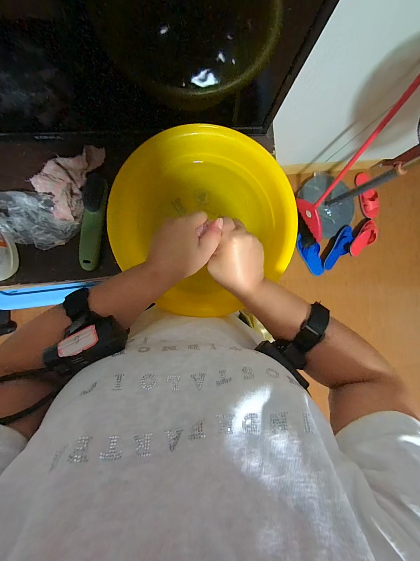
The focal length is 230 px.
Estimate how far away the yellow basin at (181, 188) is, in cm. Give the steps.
Opposite edges: (203, 124), (203, 317)
True size ~ 33.1 cm
Size in the image = 317 - 124 = 193 px
Depth = focal length * true size / size in the image = 230 * 33.1 / 193 = 39.4 cm
